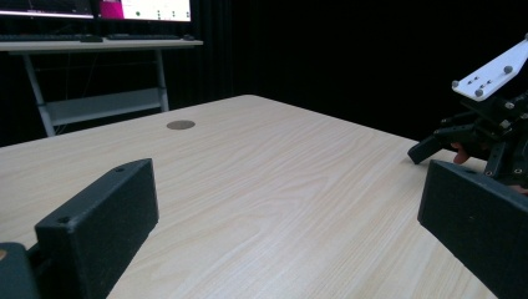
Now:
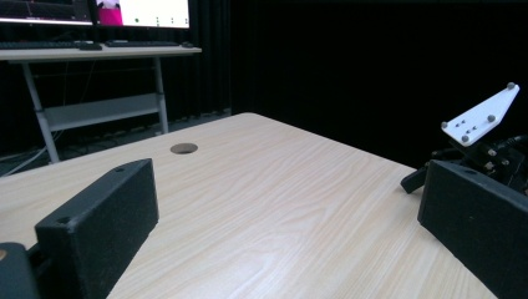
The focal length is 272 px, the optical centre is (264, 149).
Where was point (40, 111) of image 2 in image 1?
[42, 105]
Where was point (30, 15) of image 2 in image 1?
[31, 8]
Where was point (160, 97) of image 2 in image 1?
[162, 92]
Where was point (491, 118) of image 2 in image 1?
[508, 70]
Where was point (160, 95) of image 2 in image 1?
[162, 89]
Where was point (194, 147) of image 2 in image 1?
[191, 124]
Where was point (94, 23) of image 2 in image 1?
[95, 16]
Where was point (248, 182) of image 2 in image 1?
[246, 154]
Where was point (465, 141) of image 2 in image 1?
[478, 95]
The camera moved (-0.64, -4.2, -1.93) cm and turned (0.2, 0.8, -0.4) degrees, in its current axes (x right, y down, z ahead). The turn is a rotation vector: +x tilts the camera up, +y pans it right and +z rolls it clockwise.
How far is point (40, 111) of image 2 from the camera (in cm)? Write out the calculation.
Match in image 1: (42, 105)
Lens distortion: small
With the camera's turn undone = (42, 105) rotated by (-0.2, -0.8, 0.4) degrees = (36, 104)
Shift in y = 104 − 111 = -7 px, too small to triangulate
Depth ≈ 156.0 cm
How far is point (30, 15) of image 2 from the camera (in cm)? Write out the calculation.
Match in image 1: (31, 8)
Lens distortion: small
With the camera's turn undone = (31, 8) rotated by (-0.2, -0.8, 0.4) degrees = (26, 6)
Shift in y = 6 − 15 = -9 px, too small to triangulate
Depth ≈ 145.3 cm
